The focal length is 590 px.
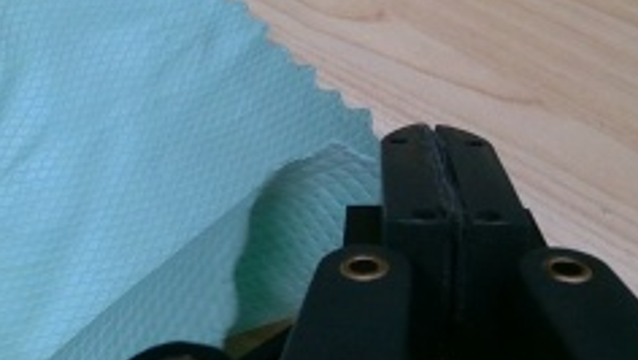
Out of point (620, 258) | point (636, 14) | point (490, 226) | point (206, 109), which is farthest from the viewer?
point (636, 14)

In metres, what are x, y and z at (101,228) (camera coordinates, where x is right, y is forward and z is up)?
(-0.061, 0.176, -0.014)

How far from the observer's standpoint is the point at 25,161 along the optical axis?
0.185 meters

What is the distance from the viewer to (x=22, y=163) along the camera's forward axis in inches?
7.26

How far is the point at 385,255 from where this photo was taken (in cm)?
7.3

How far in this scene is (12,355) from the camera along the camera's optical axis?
0.528 feet

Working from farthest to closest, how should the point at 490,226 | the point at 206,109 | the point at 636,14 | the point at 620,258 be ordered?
1. the point at 636,14
2. the point at 206,109
3. the point at 620,258
4. the point at 490,226

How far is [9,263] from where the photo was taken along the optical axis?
173mm

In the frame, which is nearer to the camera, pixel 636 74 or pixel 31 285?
pixel 31 285

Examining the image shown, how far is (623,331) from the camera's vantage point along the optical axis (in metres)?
0.058

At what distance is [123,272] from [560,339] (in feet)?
0.449

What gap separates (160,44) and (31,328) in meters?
0.093

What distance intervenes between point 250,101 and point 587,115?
11.4 centimetres

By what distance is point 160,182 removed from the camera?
182 mm

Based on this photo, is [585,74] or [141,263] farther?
[585,74]

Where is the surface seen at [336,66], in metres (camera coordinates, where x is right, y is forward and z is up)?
(0.007, 0.204, 0.040)

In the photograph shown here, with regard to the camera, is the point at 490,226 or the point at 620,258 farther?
the point at 620,258

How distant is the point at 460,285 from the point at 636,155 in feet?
0.455

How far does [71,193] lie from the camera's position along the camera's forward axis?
0.181m

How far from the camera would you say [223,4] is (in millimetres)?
207

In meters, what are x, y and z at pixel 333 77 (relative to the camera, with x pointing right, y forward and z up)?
(0.006, 0.202, 0.035)

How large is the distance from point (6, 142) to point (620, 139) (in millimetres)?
194

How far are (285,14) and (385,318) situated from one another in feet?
0.561
